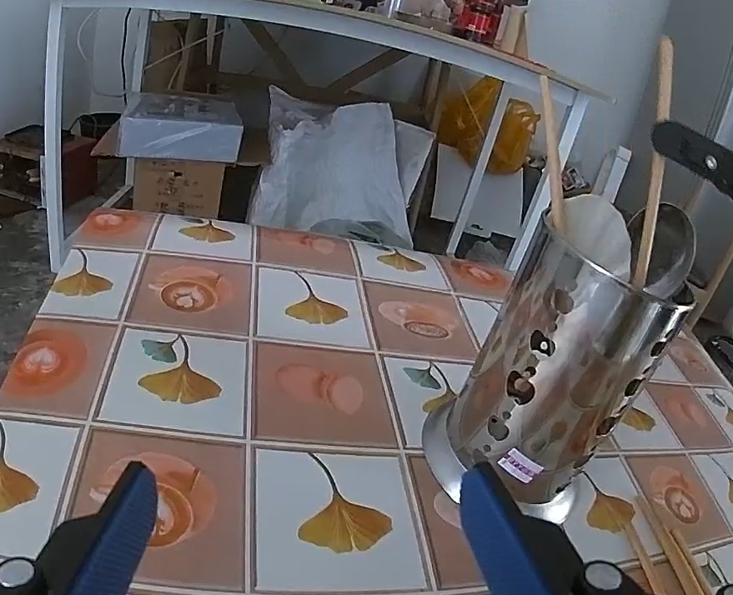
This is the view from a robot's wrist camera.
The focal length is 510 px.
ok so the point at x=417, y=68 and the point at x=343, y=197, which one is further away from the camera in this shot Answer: The point at x=417, y=68.
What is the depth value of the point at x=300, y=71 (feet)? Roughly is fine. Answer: 6 ft.
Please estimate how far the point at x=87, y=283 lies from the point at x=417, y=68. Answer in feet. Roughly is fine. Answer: 6 ft.
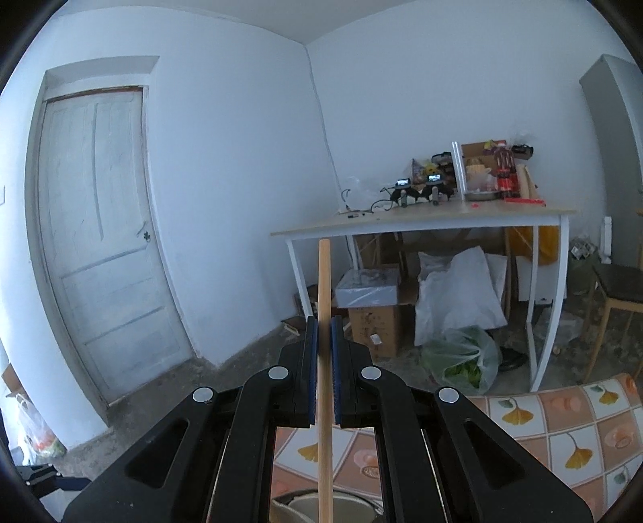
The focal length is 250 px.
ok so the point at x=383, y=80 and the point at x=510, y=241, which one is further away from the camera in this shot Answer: The point at x=383, y=80.
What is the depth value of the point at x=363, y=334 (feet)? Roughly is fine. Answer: 4 ft.
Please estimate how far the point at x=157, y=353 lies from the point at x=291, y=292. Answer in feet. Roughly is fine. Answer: 4 ft.
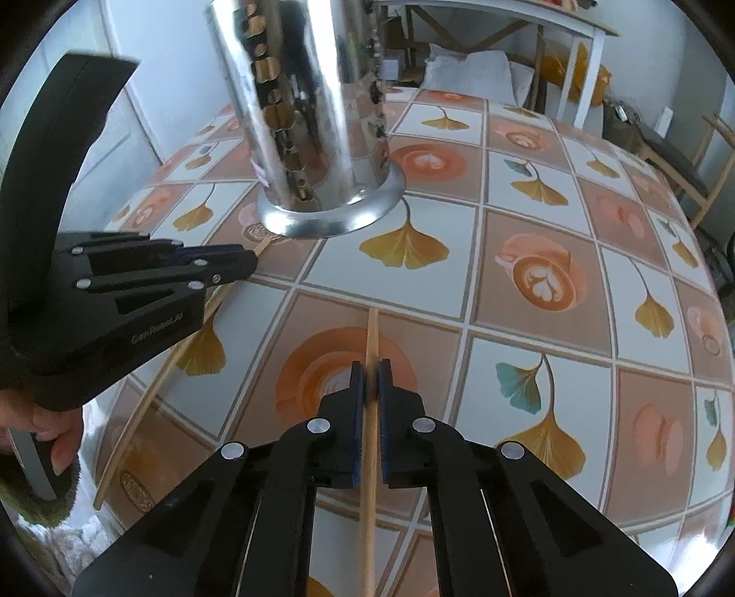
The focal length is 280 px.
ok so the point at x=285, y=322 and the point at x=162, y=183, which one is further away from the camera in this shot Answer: The point at x=162, y=183.
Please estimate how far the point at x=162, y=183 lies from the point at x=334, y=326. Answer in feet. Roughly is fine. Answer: 1 ft.
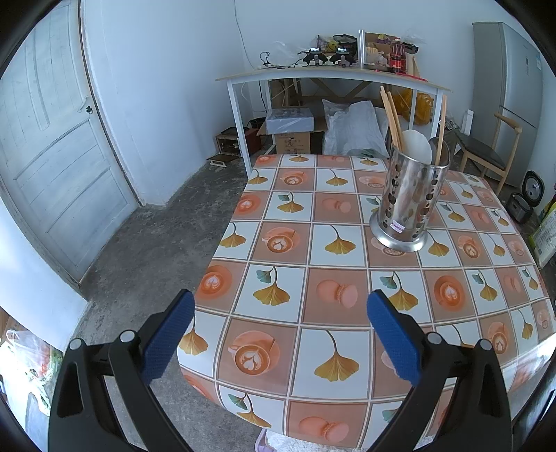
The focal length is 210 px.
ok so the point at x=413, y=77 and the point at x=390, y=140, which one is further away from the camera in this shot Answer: The point at x=390, y=140.
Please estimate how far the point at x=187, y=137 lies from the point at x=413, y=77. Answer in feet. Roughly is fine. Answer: 5 ft.
